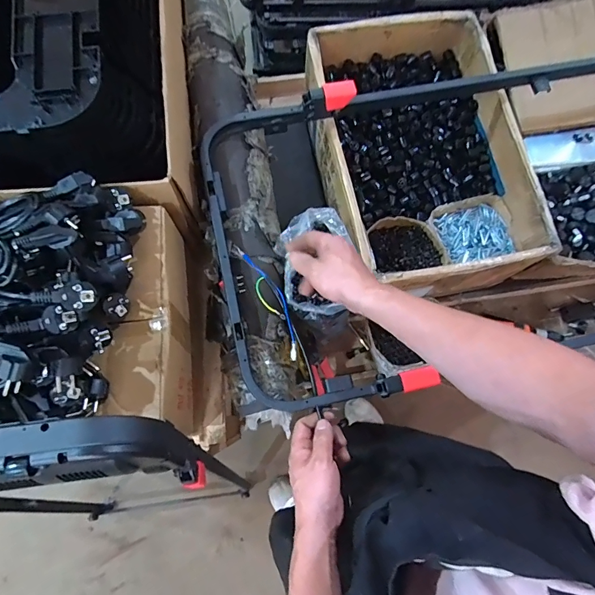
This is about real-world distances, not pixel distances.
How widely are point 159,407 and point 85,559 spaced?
1.180m

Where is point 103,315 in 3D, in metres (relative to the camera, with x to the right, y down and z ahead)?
(-0.260, 0.025, 0.529)

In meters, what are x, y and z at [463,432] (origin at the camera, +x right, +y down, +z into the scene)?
(0.496, 0.407, 1.182)

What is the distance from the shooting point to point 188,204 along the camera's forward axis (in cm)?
65.6

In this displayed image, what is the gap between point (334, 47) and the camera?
843 mm

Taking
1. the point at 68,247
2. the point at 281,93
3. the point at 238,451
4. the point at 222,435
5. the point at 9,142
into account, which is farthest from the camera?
the point at 238,451

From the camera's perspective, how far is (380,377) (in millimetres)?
551

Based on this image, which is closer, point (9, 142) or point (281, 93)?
point (9, 142)

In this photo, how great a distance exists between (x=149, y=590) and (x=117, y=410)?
3.854 ft

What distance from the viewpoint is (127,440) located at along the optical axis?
42.3 centimetres

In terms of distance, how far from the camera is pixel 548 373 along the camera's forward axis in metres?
0.389

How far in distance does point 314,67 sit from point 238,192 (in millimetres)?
307

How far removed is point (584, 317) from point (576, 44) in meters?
0.579

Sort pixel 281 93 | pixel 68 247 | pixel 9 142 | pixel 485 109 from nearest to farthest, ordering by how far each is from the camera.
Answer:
pixel 68 247 < pixel 9 142 < pixel 485 109 < pixel 281 93

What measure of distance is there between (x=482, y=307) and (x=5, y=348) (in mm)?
858

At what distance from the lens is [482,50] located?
81.0 centimetres

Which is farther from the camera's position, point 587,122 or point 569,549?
point 587,122

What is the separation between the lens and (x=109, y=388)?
52.6 centimetres

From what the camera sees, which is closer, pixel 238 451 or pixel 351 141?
pixel 351 141

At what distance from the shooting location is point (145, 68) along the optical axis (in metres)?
0.646

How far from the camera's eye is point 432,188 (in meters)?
0.856

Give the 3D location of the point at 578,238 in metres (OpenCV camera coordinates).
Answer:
(0.530, -0.111, 0.759)

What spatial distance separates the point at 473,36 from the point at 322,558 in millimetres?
961
